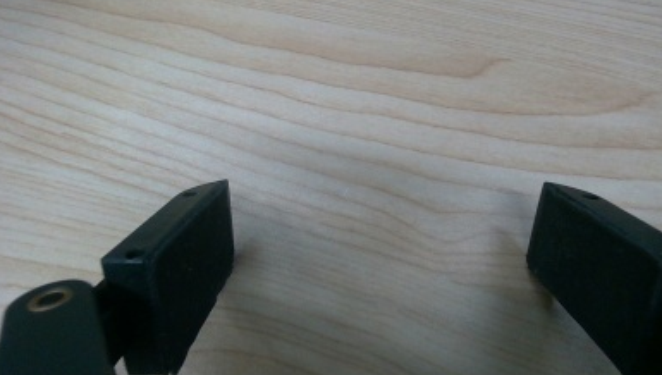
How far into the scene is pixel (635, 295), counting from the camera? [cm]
Around 6.2 cm.
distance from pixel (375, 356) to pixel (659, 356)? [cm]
Around 5.8 cm.
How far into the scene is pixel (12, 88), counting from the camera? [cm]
Around 13.5 cm.
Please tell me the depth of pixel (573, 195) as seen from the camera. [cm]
Around 7.9 cm.
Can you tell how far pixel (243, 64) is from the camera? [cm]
Around 13.6 cm.
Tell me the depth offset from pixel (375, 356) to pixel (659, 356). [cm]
Around -3.4 cm.
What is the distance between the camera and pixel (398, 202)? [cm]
Around 11.0 cm.
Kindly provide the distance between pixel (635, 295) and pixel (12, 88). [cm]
Around 18.8 cm.
